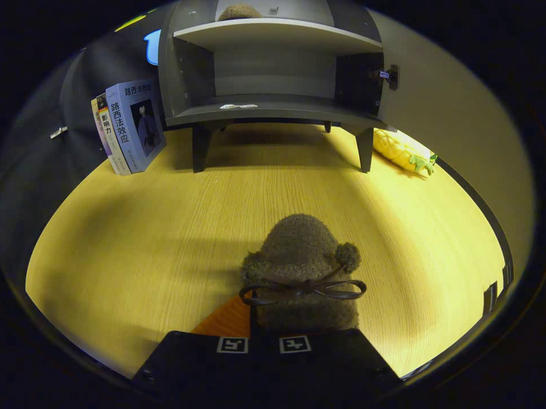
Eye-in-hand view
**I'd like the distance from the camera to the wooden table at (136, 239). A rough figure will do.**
0.20 m.

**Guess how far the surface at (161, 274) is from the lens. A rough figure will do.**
0.16 m.

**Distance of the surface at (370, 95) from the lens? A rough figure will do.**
0.27 m.

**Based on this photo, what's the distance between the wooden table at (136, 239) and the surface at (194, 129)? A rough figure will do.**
0.23 m.

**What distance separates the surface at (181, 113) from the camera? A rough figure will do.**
0.24 m.

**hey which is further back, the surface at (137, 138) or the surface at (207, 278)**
The surface at (137, 138).

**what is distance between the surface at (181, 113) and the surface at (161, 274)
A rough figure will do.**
0.27 m.

